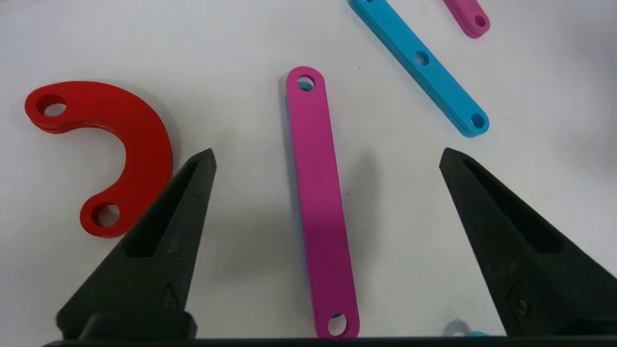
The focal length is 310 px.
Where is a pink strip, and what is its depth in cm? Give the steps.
Location: (318, 202)
Endpoints: (298, 205), (342, 199)
Apparent span = √((342 - 298)² + (205 - 199)²) = 44 px
True span ≈ 2.1 cm
Distance = focal length × true span / apparent span = 310 × 2.1 / 44 = 14.8 cm
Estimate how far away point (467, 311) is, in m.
0.160
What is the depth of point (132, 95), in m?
0.136
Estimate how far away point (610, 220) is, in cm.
20.0
